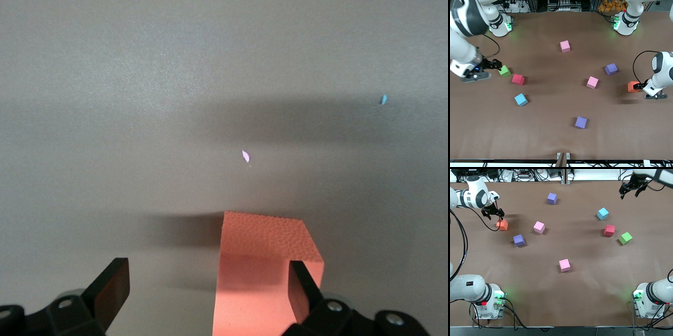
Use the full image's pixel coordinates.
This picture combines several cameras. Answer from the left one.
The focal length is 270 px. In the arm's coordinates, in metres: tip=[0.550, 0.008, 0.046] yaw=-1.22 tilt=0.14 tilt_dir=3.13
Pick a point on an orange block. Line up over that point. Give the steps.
Orange block: pixel (266, 269)
Where the gripper would land: (216, 234)
Error right in the picture: about 0.034 m
Error up in the picture: about 0.008 m (measured parallel to the ground, though from here the point appears below the landing spot)
Picture right, in the arm's axes = (cos(yaw), sin(yaw)) = (cos(-1.22), sin(-1.22)) = (0.344, -0.939)
Picture up, in the arm's axes = (-sin(yaw), cos(yaw)) = (0.939, 0.344)
Move = error right * picture right + error up * picture up = 0.034 * (0.344, -0.939) + 0.008 * (0.939, 0.344) = (0.019, -0.029) m
New position = tip + move = (0.550, 0.008) + (0.019, -0.029) = (0.569, -0.021) m
Length of the move = sqrt(0.019^2 + (-0.029)^2) = 0.035 m
Lined up already (within 0.02 m)? 0.035 >= 0.02, so no
